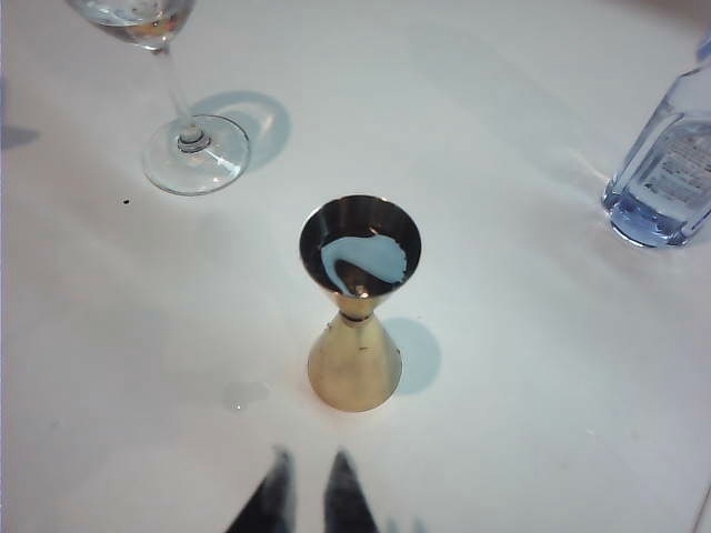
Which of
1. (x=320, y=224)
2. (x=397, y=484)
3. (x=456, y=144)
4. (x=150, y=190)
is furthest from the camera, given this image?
(x=456, y=144)

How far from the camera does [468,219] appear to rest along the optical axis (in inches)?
13.17

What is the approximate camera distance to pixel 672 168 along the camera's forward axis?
0.278 m

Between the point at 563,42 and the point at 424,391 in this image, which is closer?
the point at 424,391

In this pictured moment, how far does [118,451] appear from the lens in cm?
25.6

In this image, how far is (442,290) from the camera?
0.307m

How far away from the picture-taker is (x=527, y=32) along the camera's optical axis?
1.430ft

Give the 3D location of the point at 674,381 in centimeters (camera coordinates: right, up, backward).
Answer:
(17.3, -6.4, -28.0)

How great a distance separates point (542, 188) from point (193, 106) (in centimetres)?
26.3

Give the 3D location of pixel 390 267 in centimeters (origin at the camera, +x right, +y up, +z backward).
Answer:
(1.0, -0.1, -17.9)

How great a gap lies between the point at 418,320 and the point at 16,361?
22.6cm

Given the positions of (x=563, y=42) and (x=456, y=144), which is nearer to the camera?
(x=456, y=144)

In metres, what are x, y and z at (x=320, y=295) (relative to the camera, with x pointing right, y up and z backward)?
(-0.025, -0.019, -0.303)

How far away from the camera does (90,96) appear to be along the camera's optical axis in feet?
1.272

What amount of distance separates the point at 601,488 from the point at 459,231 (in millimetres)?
163

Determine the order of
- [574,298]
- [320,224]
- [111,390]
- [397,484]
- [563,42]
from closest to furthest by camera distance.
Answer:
[320,224] → [397,484] → [111,390] → [574,298] → [563,42]

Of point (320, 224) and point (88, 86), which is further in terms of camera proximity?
point (88, 86)

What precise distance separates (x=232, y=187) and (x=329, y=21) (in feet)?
0.635

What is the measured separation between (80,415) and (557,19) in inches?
18.49

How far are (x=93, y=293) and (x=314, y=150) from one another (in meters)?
0.172

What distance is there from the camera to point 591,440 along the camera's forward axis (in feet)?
0.863

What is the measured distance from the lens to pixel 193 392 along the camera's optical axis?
273 millimetres

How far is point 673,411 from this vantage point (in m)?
0.272
